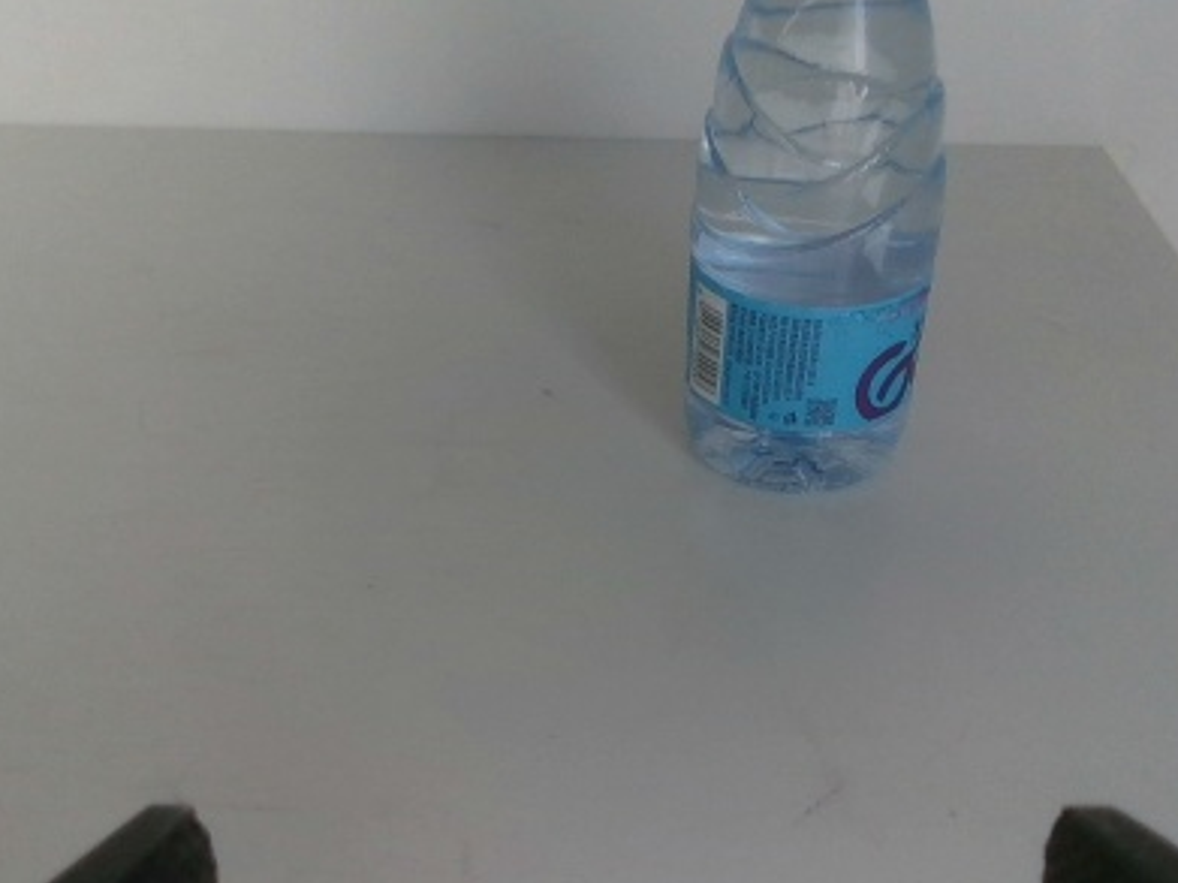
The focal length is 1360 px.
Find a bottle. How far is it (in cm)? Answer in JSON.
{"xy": [823, 173], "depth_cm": 33.3}
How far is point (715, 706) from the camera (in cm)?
32.9
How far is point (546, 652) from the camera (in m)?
0.344
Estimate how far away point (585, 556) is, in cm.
37.6
